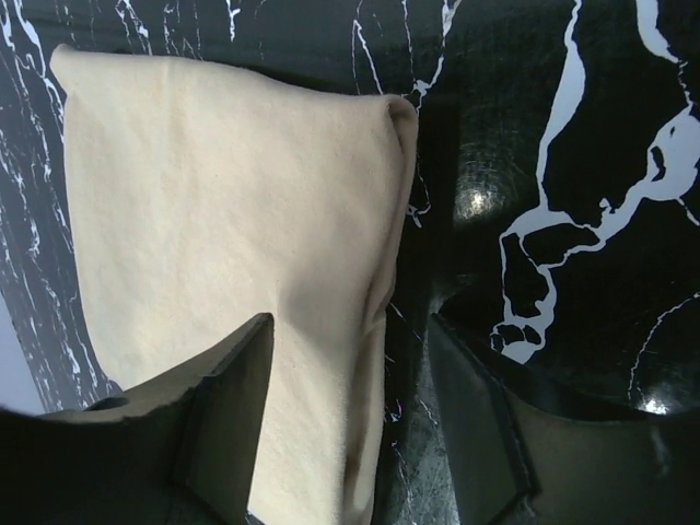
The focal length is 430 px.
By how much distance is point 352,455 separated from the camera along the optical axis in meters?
0.17

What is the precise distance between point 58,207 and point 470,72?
36.7cm

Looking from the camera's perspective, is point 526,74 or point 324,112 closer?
point 526,74

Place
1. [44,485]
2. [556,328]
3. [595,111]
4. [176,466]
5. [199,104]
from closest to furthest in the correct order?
[44,485] < [176,466] < [595,111] < [556,328] < [199,104]

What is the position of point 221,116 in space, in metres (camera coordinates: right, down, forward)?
(-0.051, -0.058, 0.163)

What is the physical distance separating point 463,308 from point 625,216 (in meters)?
0.06

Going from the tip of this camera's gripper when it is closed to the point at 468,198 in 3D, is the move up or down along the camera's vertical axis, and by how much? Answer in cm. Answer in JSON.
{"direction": "up", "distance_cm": 4.0}

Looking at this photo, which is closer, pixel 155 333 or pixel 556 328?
pixel 556 328

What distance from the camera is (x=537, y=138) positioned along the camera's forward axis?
4.47 inches

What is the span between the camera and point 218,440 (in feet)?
0.29

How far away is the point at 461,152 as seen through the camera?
0.420 feet

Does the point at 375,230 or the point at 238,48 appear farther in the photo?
the point at 238,48

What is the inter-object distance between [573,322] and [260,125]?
0.12 m

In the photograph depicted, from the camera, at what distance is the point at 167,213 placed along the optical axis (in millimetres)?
203

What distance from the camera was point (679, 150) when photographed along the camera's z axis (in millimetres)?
96

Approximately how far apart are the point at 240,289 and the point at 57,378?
20.48 inches

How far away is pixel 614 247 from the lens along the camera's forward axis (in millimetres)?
110

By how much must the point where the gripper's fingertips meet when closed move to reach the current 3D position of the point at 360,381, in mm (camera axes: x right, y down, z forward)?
(4, 21, 1)

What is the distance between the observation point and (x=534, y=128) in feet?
0.37

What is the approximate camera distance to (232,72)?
16.0 centimetres

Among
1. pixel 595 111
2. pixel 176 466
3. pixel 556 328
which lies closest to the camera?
pixel 176 466

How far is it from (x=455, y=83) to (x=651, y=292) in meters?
0.08

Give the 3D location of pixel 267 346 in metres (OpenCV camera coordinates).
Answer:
(-0.028, 0.025, 0.136)

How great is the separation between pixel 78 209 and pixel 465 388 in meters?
0.26

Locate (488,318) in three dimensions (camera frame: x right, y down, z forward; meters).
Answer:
(0.043, 0.017, 0.139)

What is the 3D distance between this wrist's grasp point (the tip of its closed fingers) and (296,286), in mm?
23

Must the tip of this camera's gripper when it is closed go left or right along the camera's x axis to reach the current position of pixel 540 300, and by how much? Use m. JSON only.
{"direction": "right", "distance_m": 0.057}
